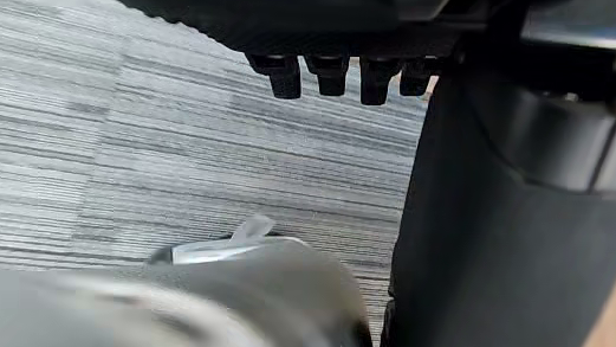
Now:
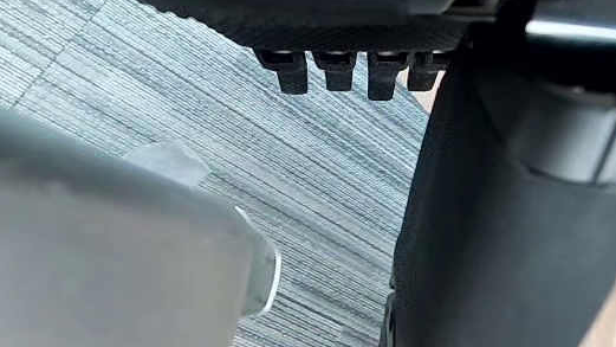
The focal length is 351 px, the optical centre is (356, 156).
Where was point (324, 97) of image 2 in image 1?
[318, 101]
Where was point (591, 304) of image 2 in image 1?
on the gripper
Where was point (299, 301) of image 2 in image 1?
[359, 276]
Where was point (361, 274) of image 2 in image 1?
hidden
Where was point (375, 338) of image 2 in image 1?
hidden
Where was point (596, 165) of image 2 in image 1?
on the gripper
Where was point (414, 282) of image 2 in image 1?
on the gripper
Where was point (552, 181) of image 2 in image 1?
on the gripper
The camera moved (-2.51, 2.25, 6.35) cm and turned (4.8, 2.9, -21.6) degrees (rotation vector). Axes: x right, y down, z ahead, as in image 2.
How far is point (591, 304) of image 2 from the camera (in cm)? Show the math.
Match in image 1: it moves with the camera, so can't triangulate
Depth by eye ~ 5.2 cm
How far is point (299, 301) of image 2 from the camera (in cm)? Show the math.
Match in image 1: (359, 276)
Lens distortion: small
Without the rotation = (359, 276) rotated by (-4.8, -2.9, 21.6) degrees = (290, 299)
Parallax in x = 290 - 299 = -9 px, too small to triangulate
Depth by eye ~ 50.3 cm
